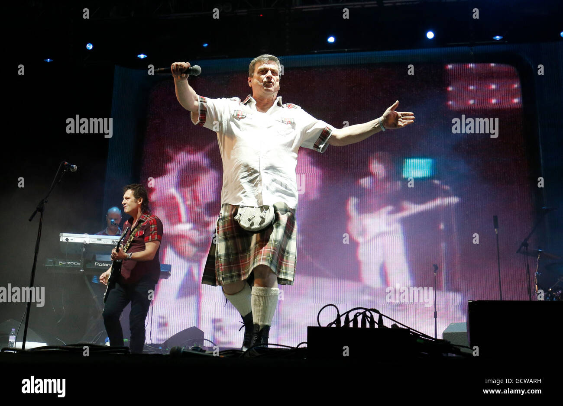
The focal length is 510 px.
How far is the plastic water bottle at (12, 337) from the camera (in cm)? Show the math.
Endpoints: (13, 328), (11, 347)
Actual size ≈ 22.4 cm
Size in the image = √((13 − 11)² + (347 − 328)²) = 19 px
Distance from the camera = focal length × actual size / size in the image = 510 × 22.4 / 19 = 601.3 cm
